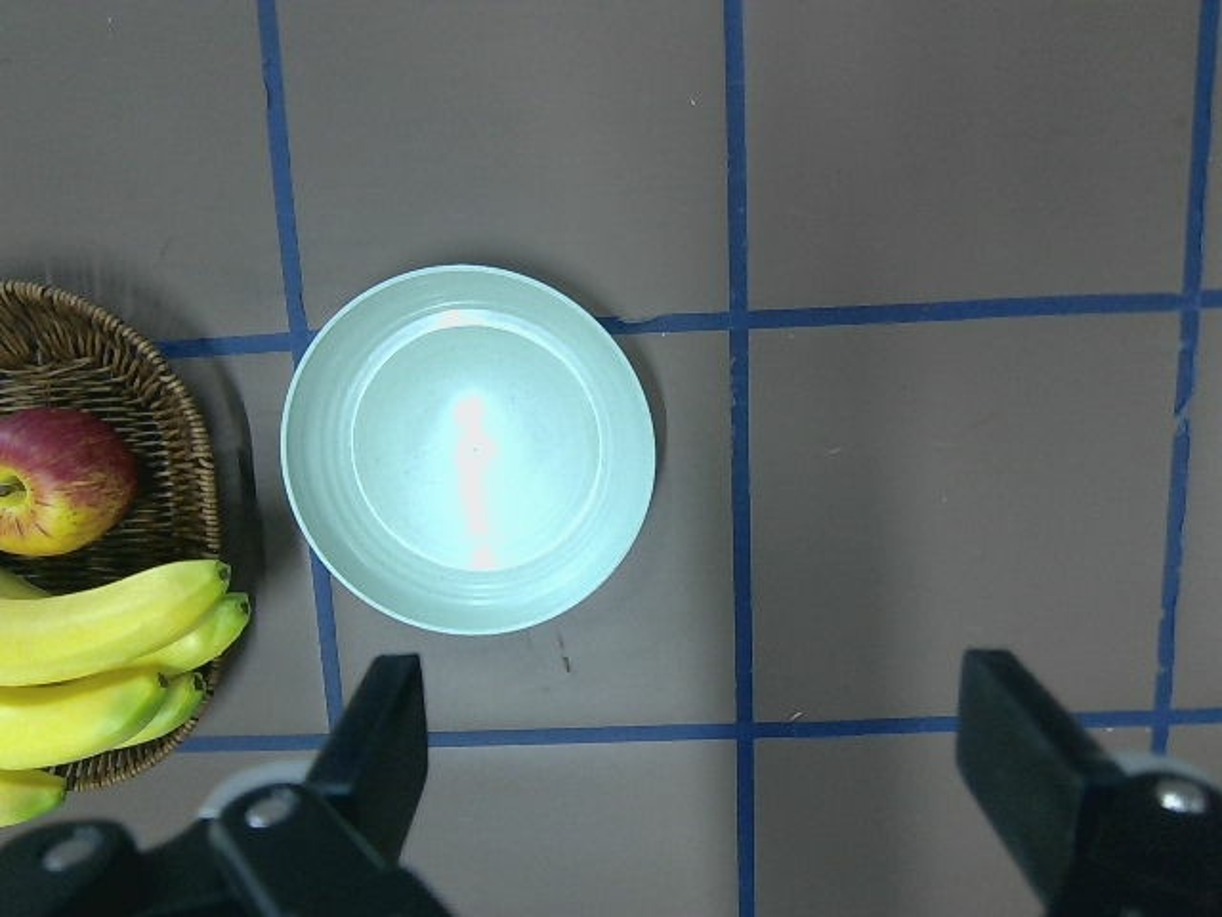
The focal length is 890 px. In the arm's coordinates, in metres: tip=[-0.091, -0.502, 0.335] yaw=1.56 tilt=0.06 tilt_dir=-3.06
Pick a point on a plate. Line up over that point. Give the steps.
Plate: pixel (468, 428)
Where the gripper would land: (665, 436)
Error right in the picture ≈ -0.107 m
Error up in the picture ≈ 0.007 m
Picture right, in the arm's axes = (cos(yaw), sin(yaw)) = (cos(1.56), sin(1.56)) = (0.011, 1.000)
Picture up, in the arm's axes = (-sin(yaw), cos(yaw)) = (-1.000, 0.011)
Move = error right × picture right + error up × picture up = -0.107 × (0.011, 1.000) + 0.007 × (-1.000, 0.011) = (-0.008, -0.107) m
New position = tip + move = (-0.091, -0.502) + (-0.008, -0.107) = (-0.099, -0.609) m
Length of the move = √((-0.008)² + (-0.107)²) = 0.107 m
Lined up already (within 0.02 m)? 0.107 ≥ 0.02, so no
